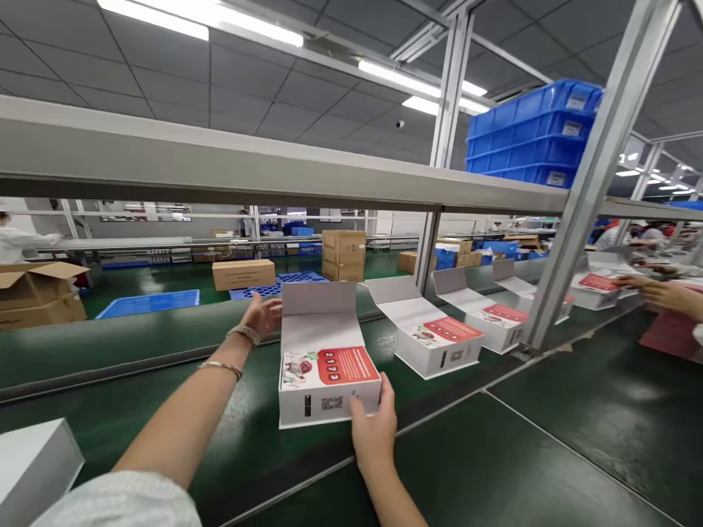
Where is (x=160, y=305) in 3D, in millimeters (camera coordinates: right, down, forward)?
(-1143, 331, 1273)

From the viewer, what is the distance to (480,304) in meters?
0.709

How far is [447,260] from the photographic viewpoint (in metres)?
3.913

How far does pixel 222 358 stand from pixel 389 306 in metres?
0.429

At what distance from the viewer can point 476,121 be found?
1.797 ft

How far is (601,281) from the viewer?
39.48 inches

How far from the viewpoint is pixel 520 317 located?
64.2cm

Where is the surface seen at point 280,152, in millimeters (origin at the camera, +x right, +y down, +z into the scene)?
(-59, -122, 182)

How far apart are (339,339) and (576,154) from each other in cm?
66.1

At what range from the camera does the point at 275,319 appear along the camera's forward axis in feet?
1.558

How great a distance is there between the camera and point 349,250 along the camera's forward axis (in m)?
2.786

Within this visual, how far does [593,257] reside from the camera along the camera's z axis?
3598 millimetres

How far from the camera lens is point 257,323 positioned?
41.2cm

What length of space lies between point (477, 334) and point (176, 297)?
1.573m

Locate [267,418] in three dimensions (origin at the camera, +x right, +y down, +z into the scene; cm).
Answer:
(-15.1, 36.9, 40.1)

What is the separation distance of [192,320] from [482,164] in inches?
39.77
